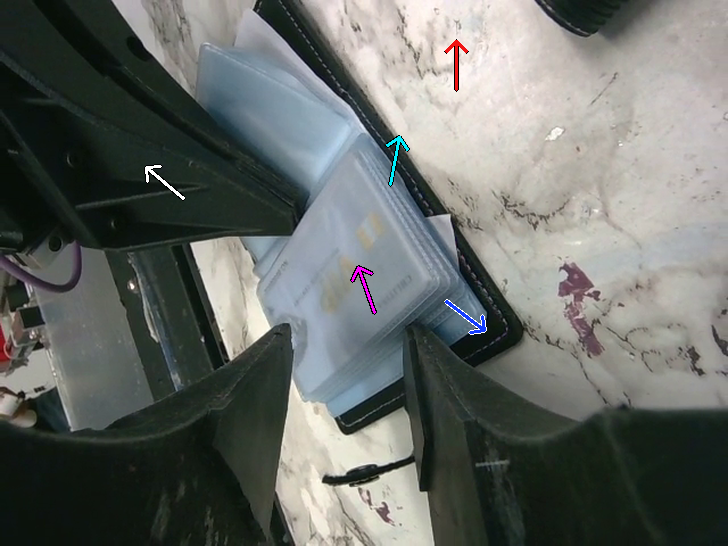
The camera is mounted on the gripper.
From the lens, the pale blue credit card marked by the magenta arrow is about 150 millimeters away.
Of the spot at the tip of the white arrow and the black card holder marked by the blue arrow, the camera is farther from the spot at the tip of the white arrow.
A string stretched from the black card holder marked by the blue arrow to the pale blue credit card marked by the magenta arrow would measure 45 millimeters.
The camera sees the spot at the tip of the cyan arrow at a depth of 148 millimeters.
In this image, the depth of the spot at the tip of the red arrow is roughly 127 millimeters.
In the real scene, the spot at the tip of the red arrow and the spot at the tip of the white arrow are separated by 112 millimeters, point to point.
